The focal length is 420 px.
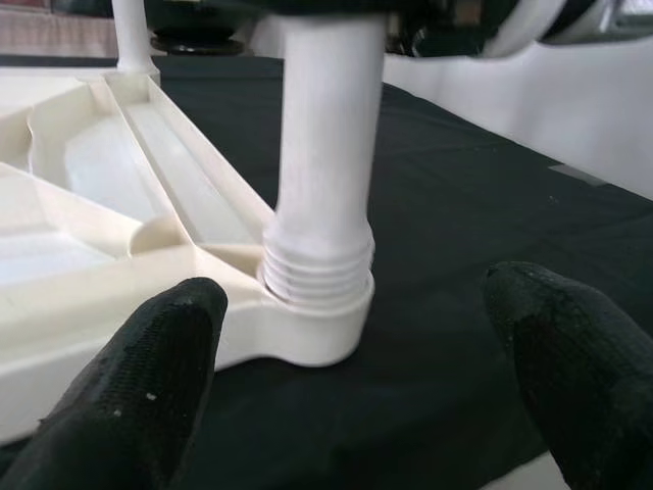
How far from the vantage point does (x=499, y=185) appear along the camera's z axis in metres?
0.465

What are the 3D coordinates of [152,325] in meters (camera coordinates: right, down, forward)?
(-0.031, 0.015, 0.074)

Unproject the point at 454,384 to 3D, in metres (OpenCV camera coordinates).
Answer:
(0.066, 0.073, 0.214)

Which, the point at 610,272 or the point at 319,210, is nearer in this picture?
the point at 319,210

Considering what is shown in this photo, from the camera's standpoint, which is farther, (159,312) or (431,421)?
(431,421)

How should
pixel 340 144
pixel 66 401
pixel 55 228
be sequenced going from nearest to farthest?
pixel 66 401 < pixel 340 144 < pixel 55 228

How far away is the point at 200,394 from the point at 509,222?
36.6 centimetres

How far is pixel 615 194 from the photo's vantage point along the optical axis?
477 millimetres

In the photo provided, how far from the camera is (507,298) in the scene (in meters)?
0.089

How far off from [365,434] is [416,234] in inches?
7.64

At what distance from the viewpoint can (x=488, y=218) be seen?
0.385 meters

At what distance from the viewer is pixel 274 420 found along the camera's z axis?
0.186 metres

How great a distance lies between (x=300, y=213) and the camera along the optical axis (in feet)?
0.582

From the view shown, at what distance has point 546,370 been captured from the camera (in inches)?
2.94

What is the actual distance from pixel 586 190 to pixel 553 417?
0.493 metres

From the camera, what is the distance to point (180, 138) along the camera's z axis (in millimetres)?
415

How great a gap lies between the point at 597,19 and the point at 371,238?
0.128 meters

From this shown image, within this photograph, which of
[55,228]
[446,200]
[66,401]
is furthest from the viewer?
[446,200]

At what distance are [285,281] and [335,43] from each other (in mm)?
101

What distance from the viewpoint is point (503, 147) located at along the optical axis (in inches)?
23.69

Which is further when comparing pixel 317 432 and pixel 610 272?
pixel 610 272

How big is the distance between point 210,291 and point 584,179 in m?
0.552

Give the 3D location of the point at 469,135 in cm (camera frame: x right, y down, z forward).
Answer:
(22.2, -16.7, 64.5)
